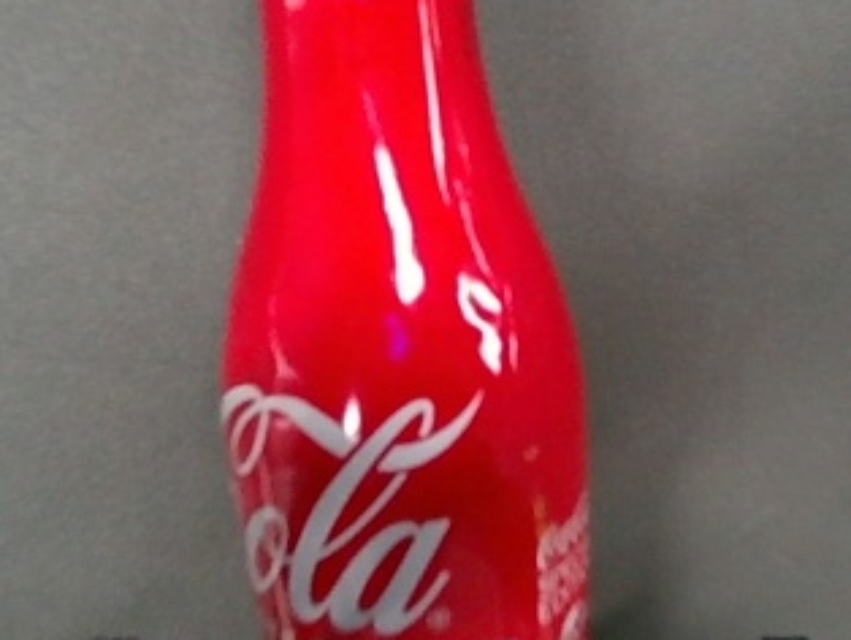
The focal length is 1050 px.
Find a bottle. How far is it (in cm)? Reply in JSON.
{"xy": [413, 435], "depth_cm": 12.3}
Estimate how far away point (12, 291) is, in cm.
16.7
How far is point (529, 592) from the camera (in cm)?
13.3
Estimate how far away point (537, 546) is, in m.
0.133
